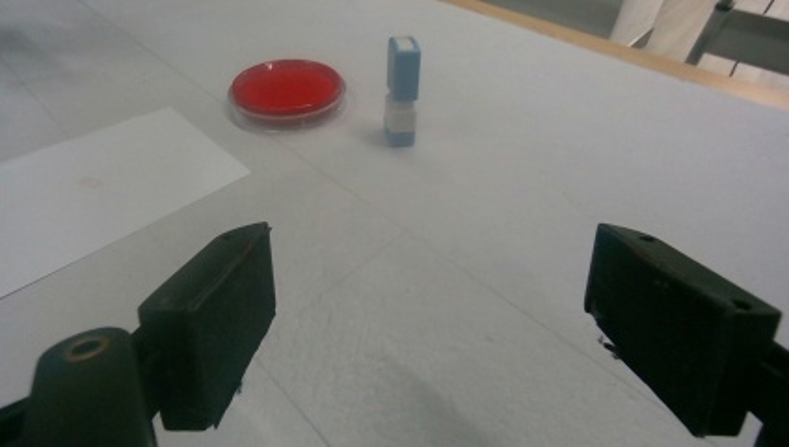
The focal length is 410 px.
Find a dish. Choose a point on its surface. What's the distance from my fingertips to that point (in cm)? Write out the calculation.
Where the fingertips would meet: pixel (425, 246), depth ≈ 11.2 cm
Dish: pixel (287, 90), depth ≈ 28.0 cm
Ahead = object depth - fingertip depth = 28.0 - 11.2 = 16.8 cm
Right of the fingertips ≈ -8.2 cm
Down from the fingertips ≈ -9.8 cm
Straight-line distance = √(ahead² + right² + down²) = √(16.8² + (-8.2)² + (-9.8)²) = 21.1 cm
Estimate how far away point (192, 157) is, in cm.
24.4
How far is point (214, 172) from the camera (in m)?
0.235
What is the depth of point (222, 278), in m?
0.071
